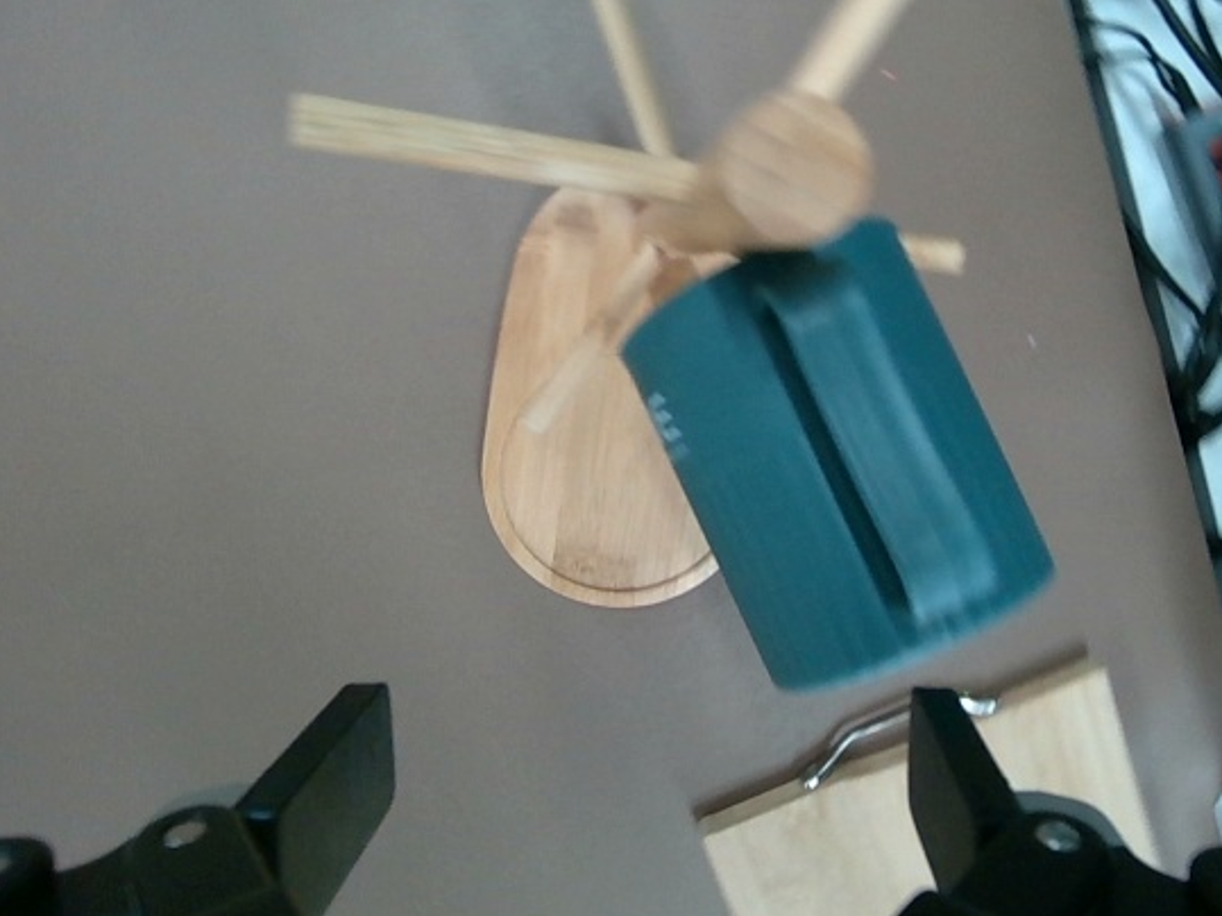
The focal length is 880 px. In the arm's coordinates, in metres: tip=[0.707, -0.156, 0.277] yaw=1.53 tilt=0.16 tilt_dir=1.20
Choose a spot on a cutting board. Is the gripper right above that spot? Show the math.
Cutting board: pixel (826, 862)
Where the gripper would land: (598, 458)
Gap right in the image ≈ 0.114 m
Gap up in the image ≈ -0.230 m
Image right, in the arm's axes = (cos(yaw), sin(yaw)) = (cos(1.53), sin(1.53)) = (0.041, 0.999)
Image up, in the arm's axes = (-sin(yaw), cos(yaw)) = (-0.999, 0.041)
Move = gap right * image right + gap up * image up = 0.114 * (0.041, 0.999) + (-0.230) * (-0.999, 0.041) = (0.234, 0.104) m
Goal = tip + move = (0.707, -0.156) + (0.234, 0.104) = (0.941, -0.052) m
Length of the move = sqrt(0.234^2 + 0.104^2) = 0.256 m
Lined up (within 0.02 m)? 0.256 >= 0.02, so no
